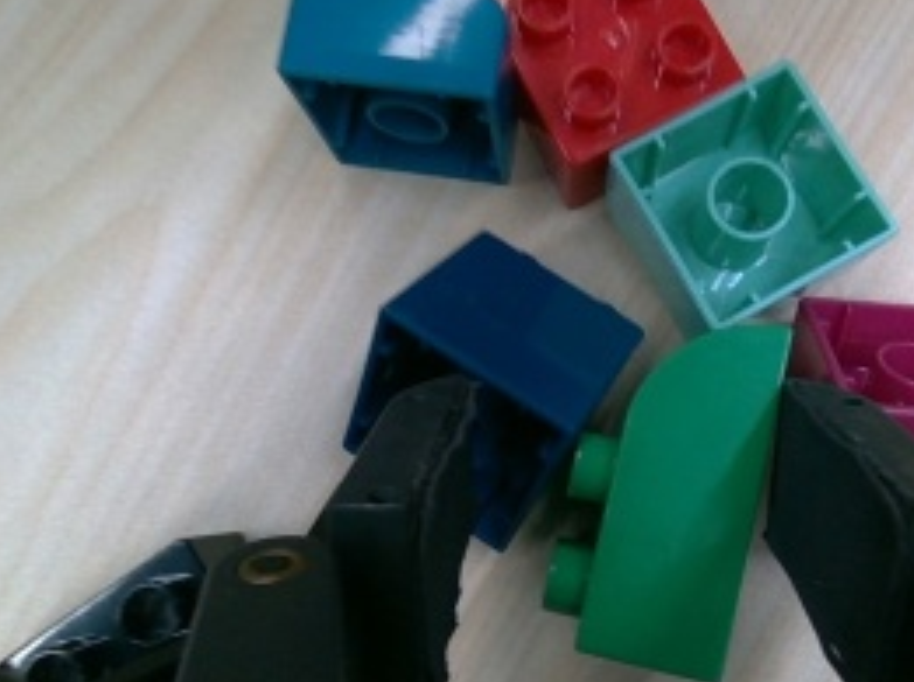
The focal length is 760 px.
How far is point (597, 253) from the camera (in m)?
0.136
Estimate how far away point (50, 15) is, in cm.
14.4
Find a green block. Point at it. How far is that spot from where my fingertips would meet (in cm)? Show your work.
Where the fingertips would meet: at (624, 452), depth ≈ 11.4 cm
Green block: at (649, 585), depth ≈ 9.1 cm
Ahead = object depth - fingertip depth = 9.1 - 11.4 = -2.3 cm
Right of the fingertips ≈ 0.1 cm
Down from the fingertips ≈ 1.5 cm
Straight-line distance = √(ahead² + right² + down²) = √((-2.3)² + 0.1² + 1.5²) = 2.7 cm
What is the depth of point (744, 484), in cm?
8.8
